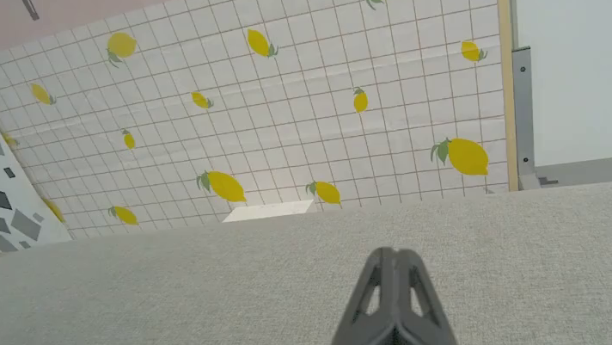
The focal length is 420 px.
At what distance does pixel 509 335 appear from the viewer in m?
0.219

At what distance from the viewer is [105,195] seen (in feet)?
4.061

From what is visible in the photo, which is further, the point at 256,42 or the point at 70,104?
the point at 70,104

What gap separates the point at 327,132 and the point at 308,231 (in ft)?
1.804

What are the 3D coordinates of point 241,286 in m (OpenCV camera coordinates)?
(-0.051, 0.093, 0.350)

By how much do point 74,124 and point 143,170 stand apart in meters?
0.193

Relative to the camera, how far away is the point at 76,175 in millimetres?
1236

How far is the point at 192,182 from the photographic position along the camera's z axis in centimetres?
112.6

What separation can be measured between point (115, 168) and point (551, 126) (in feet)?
3.565

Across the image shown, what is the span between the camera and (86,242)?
583 mm

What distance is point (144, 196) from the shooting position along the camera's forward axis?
1.194 metres

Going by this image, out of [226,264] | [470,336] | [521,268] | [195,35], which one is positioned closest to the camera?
[470,336]

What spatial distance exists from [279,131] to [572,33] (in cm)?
66.8

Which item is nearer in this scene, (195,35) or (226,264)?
(226,264)

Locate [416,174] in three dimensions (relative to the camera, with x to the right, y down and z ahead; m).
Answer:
(0.244, 0.002, 0.917)

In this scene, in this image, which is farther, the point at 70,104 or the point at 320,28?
the point at 70,104

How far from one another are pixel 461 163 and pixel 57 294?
72.7cm

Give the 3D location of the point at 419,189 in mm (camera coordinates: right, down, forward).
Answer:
(253, 37, 919)

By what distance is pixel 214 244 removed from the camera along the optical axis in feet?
1.484

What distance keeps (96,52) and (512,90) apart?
88.9cm

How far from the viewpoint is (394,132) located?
35.26 inches

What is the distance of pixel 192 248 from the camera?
1.506 feet

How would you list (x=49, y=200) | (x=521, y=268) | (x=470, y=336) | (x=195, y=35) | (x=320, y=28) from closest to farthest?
(x=470, y=336), (x=521, y=268), (x=320, y=28), (x=195, y=35), (x=49, y=200)
